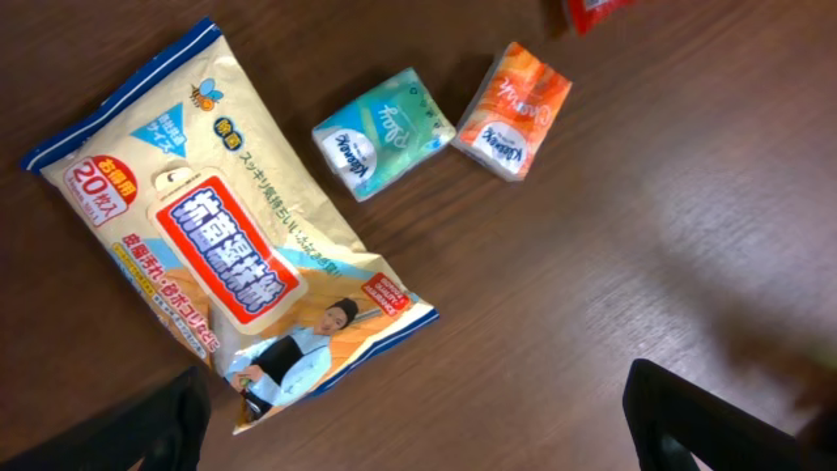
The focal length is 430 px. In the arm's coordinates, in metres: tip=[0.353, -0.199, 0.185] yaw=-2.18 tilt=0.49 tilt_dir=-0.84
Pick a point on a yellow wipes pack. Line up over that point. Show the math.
Yellow wipes pack: at (175, 170)
Where the gripper would land: (384, 297)
Gap right in the picture: about -0.119 m
Gap up in the picture: about 0.073 m
Picture right, in the arm's axes = (cos(yaw), sin(yaw)) = (cos(-2.18), sin(-2.18)) = (-0.572, -0.820)
Picture up, in the arm's axes = (-sin(yaw), cos(yaw)) = (0.820, -0.572)
Move = gap right * picture right + gap up * picture up = -0.119 * (-0.572, -0.820) + 0.073 * (0.820, -0.572) = (0.128, 0.056) m
Target = tip + move = (0.353, -0.199) + (0.128, 0.056) = (0.481, -0.143) m
Length of the move = sqrt(0.128^2 + 0.056^2) = 0.140 m
Lined up before moving (within 0.02 m)? 0.140 >= 0.02, so no
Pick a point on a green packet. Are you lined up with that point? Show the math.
Green packet: at (390, 128)
Where the gripper would land: (384, 297)
Gap right in the picture: about 0.003 m
Gap up in the picture: about 0.104 m
Picture right, in the arm's axes = (cos(yaw), sin(yaw)) = (cos(-2.18), sin(-2.18)) = (-0.572, -0.820)
Picture up, in the arm's axes = (-sin(yaw), cos(yaw)) = (0.820, -0.572)
Move = gap right * picture right + gap up * picture up = 0.003 * (-0.572, -0.820) + 0.104 * (0.820, -0.572) = (0.084, -0.062) m
Target = tip + move = (0.353, -0.199) + (0.084, -0.062) = (0.437, -0.261) m
Length of the move = sqrt(0.084^2 + (-0.062)^2) = 0.104 m
Lined up (within 0.02 m)? 0.104 >= 0.02, so no
